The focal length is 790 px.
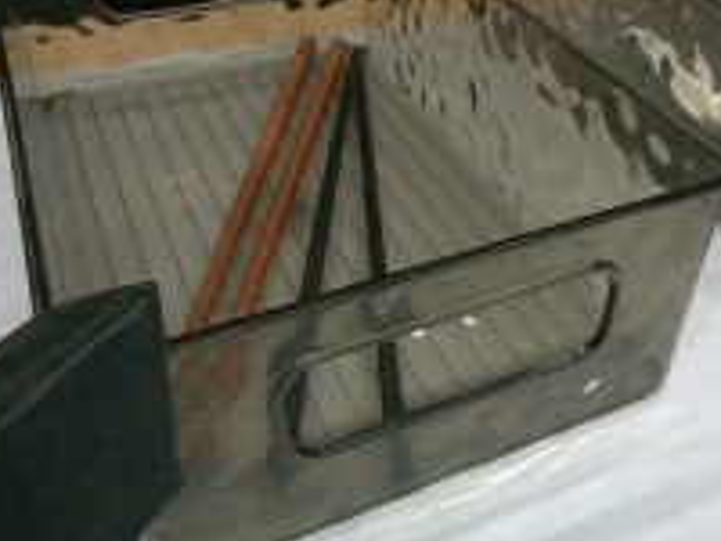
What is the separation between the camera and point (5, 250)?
0.295 meters

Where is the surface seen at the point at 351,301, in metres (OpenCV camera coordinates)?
(-0.001, 0.006, 0.152)

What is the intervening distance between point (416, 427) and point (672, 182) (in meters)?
0.094

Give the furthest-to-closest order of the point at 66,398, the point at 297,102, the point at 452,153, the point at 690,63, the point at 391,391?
the point at 297,102, the point at 452,153, the point at 690,63, the point at 391,391, the point at 66,398

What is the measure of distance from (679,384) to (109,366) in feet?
0.633

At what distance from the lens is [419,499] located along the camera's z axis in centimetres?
20.4

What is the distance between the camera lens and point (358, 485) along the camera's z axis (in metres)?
0.193

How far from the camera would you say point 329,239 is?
0.944 feet

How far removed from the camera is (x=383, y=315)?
0.518 feet

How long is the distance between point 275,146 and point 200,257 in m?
0.070

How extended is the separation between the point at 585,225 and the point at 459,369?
0.083m

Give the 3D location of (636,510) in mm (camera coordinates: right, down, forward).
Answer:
(72, 63, 196)

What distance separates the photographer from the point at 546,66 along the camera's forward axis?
247mm

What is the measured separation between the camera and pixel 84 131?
0.350 meters

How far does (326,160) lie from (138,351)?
25.2 cm

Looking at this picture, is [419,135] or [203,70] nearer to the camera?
[419,135]

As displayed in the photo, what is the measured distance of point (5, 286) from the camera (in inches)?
11.05

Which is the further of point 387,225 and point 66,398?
point 387,225

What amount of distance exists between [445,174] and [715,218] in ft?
0.472

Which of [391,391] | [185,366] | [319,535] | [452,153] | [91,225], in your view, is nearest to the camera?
[185,366]

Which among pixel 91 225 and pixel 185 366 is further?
pixel 91 225

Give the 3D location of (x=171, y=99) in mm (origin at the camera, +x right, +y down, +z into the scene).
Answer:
(-82, -76, 369)

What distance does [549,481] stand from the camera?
0.205m
